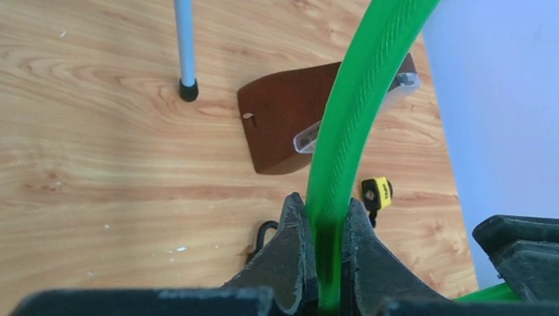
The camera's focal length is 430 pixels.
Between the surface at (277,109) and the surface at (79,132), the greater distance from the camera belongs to the surface at (277,109).
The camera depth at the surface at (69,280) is 35.7 cm.
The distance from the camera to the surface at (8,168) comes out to 35.2 cm.
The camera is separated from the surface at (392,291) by 7.3 cm.
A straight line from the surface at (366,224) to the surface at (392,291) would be 4.1 cm long.
